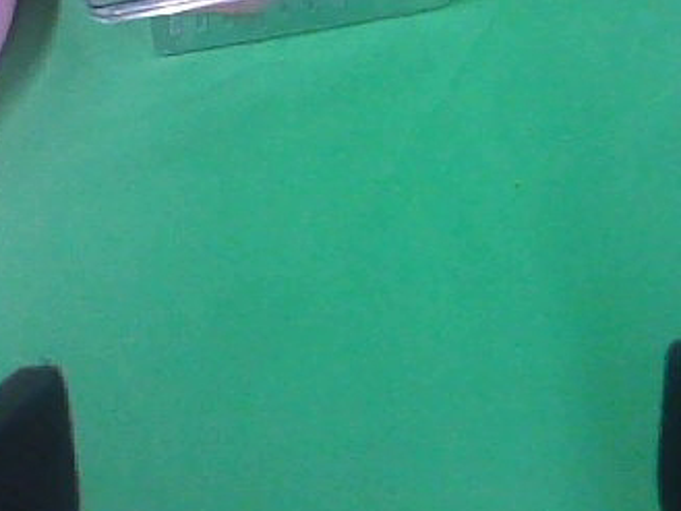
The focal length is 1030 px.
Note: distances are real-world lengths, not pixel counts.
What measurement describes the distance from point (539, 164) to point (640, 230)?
0.130 feet

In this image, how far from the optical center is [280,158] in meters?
0.369

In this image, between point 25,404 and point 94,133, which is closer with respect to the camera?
point 25,404

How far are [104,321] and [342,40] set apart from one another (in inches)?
5.20

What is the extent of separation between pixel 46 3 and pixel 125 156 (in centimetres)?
7.7

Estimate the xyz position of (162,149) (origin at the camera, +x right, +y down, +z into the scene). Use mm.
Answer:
(-66, -39, 379)

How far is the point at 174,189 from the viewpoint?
37.4 centimetres

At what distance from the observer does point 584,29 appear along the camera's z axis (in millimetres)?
357

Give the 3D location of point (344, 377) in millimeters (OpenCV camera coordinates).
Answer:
(1, 40, 344)

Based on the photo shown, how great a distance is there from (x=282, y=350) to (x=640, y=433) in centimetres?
11.7

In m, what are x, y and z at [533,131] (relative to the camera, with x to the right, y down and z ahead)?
(0.066, -0.043, 0.351)

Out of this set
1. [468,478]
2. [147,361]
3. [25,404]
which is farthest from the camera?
[147,361]

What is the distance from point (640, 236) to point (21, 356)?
21.6cm

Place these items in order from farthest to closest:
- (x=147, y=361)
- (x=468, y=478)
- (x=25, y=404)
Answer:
(x=147, y=361)
(x=468, y=478)
(x=25, y=404)

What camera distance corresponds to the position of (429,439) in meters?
0.334

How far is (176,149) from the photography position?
1.241 feet

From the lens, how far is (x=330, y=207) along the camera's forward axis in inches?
14.16

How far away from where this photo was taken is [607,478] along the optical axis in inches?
12.58

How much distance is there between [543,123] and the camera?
0.351 meters

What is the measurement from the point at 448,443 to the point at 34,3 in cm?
23.5

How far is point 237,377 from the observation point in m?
0.352

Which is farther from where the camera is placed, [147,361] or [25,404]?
[147,361]

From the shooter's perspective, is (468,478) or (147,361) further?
(147,361)
